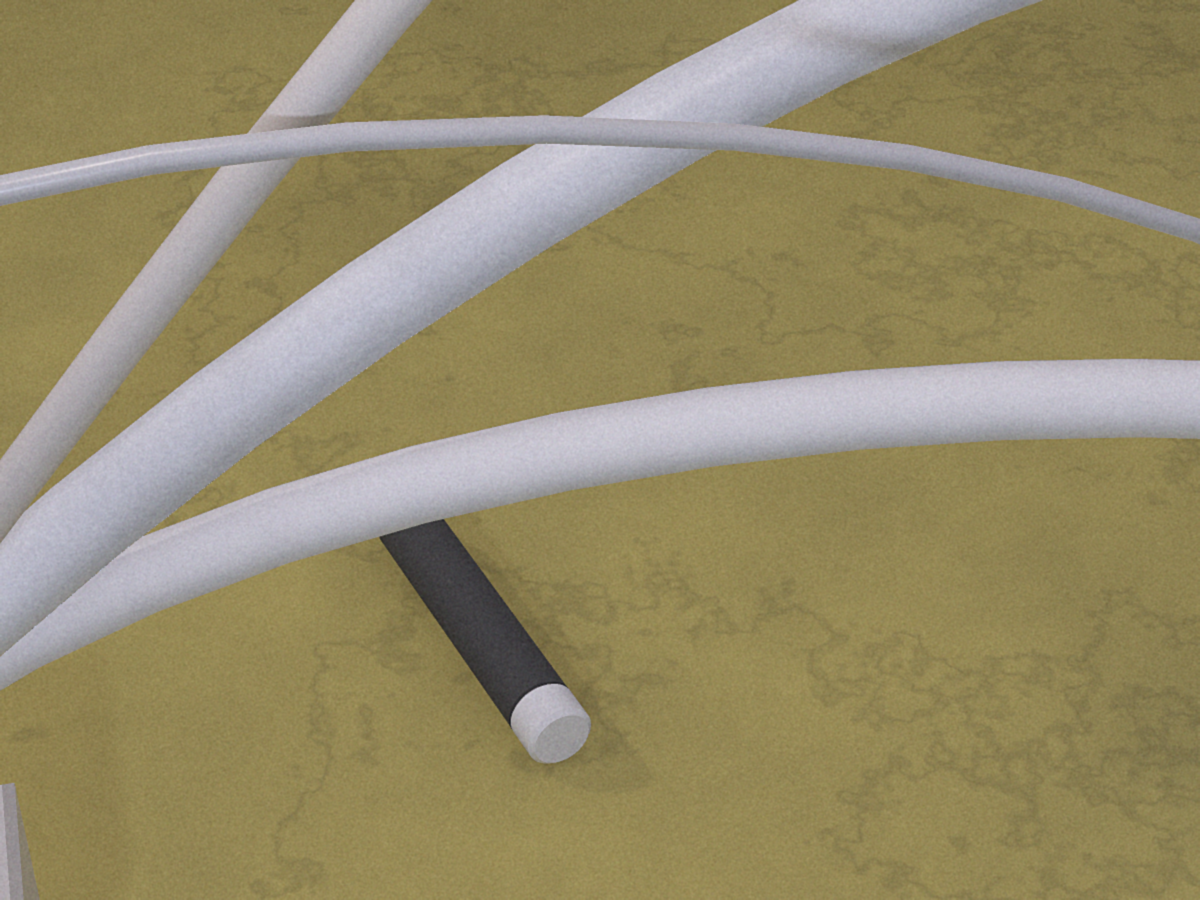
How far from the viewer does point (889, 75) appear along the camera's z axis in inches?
28.11

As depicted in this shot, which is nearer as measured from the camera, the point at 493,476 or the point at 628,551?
the point at 493,476

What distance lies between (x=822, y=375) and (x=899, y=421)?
1.3 centimetres

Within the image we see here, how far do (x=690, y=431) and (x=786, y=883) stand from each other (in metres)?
0.14

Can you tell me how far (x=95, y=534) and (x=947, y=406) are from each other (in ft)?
0.41

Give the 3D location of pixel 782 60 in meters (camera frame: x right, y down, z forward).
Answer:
(0.026, -0.055, 0.349)

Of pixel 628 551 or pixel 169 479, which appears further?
pixel 628 551

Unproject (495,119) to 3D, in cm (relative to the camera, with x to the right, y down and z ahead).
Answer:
(-1.2, -3.6, 27.2)

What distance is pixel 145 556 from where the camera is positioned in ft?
1.21

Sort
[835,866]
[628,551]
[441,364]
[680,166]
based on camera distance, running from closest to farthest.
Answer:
[680,166] → [835,866] → [628,551] → [441,364]

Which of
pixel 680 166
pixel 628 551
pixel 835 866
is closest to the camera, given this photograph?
pixel 680 166

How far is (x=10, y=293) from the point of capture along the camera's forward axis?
0.63 meters

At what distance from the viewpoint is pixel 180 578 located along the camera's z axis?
368 millimetres

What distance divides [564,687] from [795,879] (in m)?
0.06

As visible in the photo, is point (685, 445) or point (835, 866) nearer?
point (685, 445)

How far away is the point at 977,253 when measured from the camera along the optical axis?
64.1 centimetres

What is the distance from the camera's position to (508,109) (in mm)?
700

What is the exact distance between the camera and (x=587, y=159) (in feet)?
1.14

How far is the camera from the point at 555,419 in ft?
1.18

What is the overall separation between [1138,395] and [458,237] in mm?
101

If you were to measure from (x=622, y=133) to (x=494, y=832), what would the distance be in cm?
23.4

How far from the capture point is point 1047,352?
1.989 ft

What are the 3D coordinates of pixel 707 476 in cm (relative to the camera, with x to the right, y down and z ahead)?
(2.5, 0.6, 56.9)
